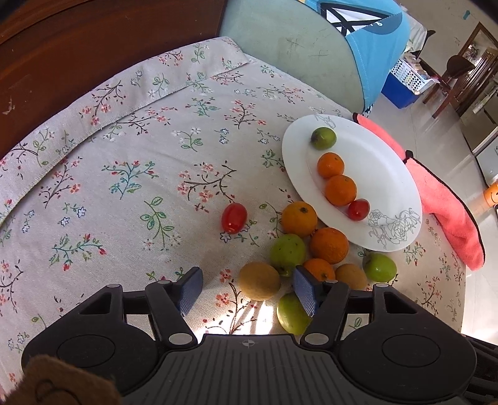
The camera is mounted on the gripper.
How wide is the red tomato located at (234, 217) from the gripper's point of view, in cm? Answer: approx. 2.0 cm
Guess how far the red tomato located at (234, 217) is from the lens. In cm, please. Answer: approx. 18.3 cm
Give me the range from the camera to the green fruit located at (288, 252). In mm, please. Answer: approx. 170 mm
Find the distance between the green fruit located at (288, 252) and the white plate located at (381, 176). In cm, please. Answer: approx. 20.2 cm
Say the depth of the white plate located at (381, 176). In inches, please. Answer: approx. 10.9 in
